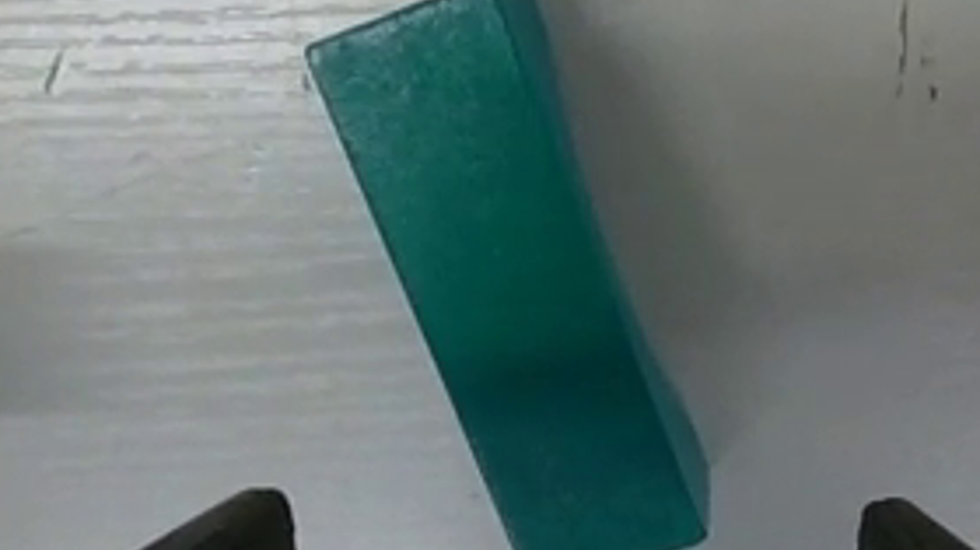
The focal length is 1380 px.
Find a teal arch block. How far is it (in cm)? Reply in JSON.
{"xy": [439, 96], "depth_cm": 15.9}
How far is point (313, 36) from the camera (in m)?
0.184
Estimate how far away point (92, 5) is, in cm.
18.6
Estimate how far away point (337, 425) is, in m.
0.200
